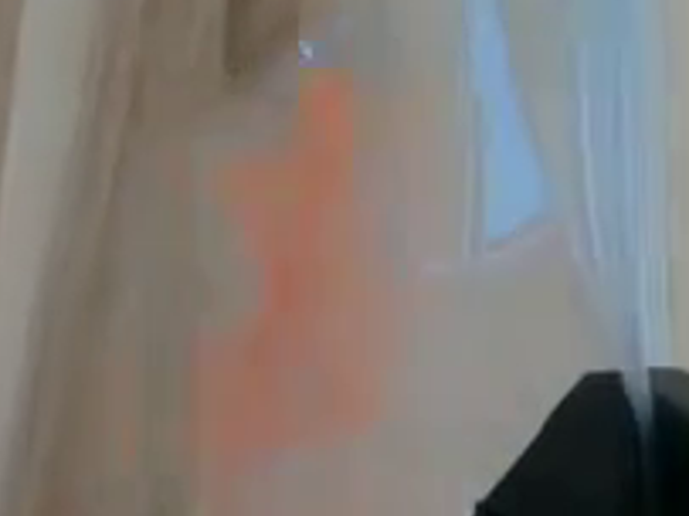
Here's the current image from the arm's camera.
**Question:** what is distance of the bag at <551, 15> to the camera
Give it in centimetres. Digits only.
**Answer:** 28.4

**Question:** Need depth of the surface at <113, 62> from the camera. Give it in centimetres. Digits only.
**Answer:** 25.7

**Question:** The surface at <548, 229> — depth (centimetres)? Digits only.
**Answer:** 27.1

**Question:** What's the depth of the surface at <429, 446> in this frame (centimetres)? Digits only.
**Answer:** 25.2

